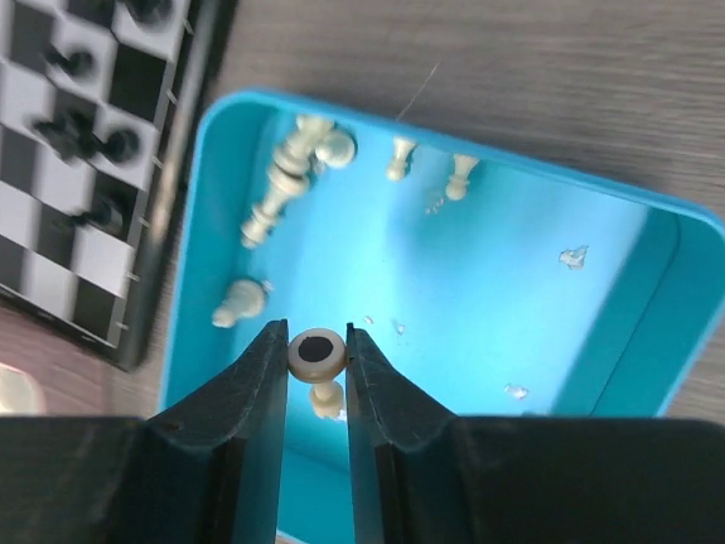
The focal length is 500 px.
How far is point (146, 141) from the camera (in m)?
0.235
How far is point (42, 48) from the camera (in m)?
0.239
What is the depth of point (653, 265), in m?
0.197
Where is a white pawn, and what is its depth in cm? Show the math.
Pixel: (243, 301)
Opposite edges: (228, 327), (255, 283)
Size in the image = sqrt((255 - 228)^2 + (327 - 283)^2) = 52 px
True size ≈ 2.6 cm
Depth = focal length * true size / size in the image = 500 * 2.6 / 52 = 25.0 cm
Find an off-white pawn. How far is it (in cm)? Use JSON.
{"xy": [454, 192], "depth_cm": 20.3}
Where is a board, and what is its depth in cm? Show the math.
Pixel: (0, 192)
Opposite edges: (80, 0), (80, 342)
Size in the image = 342 - 0 = 342 px
True size ≈ 17.9 cm
Depth = focal length * true size / size in the image = 500 * 17.9 / 342 = 26.2 cm
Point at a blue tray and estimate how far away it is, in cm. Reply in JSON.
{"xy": [463, 290], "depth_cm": 22.4}
